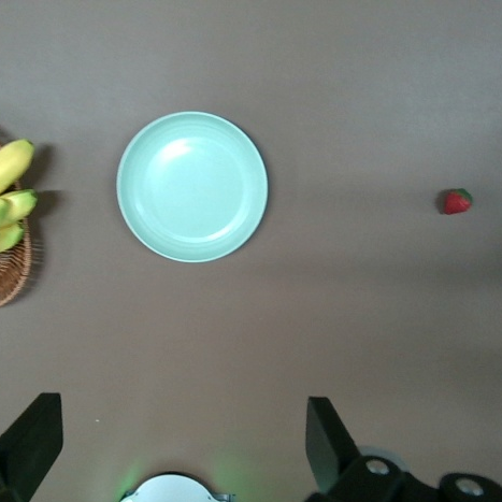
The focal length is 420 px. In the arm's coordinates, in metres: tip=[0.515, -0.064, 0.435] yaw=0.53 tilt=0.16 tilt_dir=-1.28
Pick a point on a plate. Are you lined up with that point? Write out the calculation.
Plate: pixel (191, 186)
Going straight down, the gripper lands at: (215, 231)
Error right in the image ≈ -0.031 m
Error up in the image ≈ 0.062 m
Image right, in the arm's axes = (cos(yaw), sin(yaw)) = (cos(0.53), sin(0.53)) = (0.863, 0.506)
Image up, in the arm's axes = (-sin(yaw), cos(yaw)) = (-0.506, 0.863)
Move = error right × image right + error up × image up = -0.031 × (0.863, 0.506) + 0.062 × (-0.506, 0.863) = (-0.058, 0.038) m
New position = tip + move = (0.515, -0.064) + (-0.058, 0.038) = (0.457, -0.026) m
Length of the move = √((-0.058)² + 0.038²) = 0.069 m
Lined up (within 0.02 m)? 0.069 ≥ 0.02, so no
